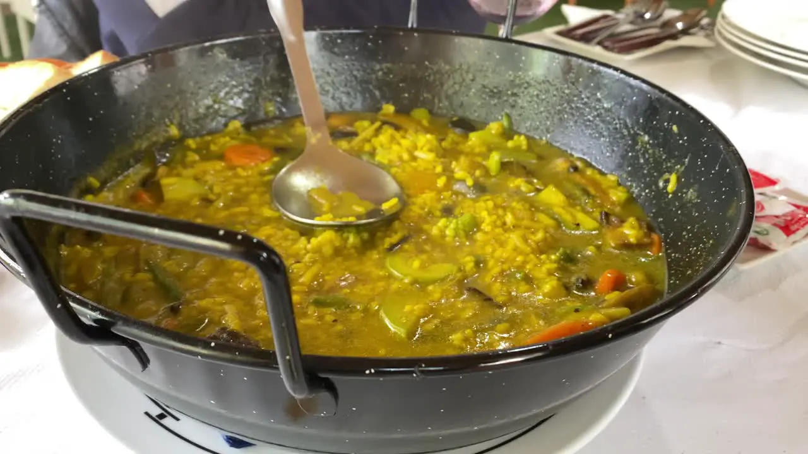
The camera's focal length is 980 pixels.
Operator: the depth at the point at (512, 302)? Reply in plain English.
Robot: About 520 mm.
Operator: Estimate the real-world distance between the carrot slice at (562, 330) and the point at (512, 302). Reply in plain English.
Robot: I'd say 45 mm.
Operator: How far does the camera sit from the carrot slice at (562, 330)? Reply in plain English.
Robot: About 481 mm.
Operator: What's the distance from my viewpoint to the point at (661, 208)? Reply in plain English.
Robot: 589 mm.
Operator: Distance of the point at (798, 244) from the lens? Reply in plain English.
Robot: Maybe 602 mm.
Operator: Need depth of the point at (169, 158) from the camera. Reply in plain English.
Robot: Estimated at 651 mm.
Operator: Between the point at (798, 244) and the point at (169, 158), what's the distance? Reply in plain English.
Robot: Looks like 407 mm.
